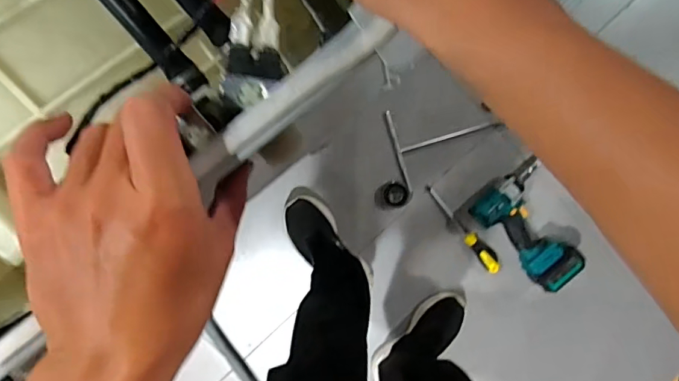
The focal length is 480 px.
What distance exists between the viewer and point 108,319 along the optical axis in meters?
0.202

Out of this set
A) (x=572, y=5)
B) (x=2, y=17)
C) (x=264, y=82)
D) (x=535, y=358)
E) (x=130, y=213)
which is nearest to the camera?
(x=130, y=213)

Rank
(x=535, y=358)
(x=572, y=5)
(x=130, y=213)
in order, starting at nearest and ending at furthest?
(x=130, y=213), (x=572, y=5), (x=535, y=358)

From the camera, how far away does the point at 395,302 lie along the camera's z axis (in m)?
1.090

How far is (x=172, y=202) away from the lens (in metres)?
0.193

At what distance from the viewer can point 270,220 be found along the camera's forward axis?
1076mm

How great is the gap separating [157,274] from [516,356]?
1.202 m

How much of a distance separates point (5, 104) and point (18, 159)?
0.105m

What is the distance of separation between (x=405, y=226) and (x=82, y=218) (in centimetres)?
90.6

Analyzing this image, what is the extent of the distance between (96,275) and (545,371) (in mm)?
1221

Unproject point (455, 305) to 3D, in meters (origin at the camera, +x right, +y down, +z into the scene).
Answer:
(0.260, 0.256, 1.070)

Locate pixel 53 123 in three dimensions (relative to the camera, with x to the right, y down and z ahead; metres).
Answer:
(-0.136, -0.032, 0.231)

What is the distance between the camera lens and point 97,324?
20.2 cm

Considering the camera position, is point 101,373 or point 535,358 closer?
point 101,373

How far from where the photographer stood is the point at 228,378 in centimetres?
110.7

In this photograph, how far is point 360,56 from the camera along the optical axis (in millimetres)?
209

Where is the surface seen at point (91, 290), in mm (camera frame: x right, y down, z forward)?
(-102, 41, 202)

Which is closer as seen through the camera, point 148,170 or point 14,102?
point 148,170

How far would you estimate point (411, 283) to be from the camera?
1.089m

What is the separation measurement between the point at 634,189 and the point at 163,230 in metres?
0.170

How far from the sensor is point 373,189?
1.044m

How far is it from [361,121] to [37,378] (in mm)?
835
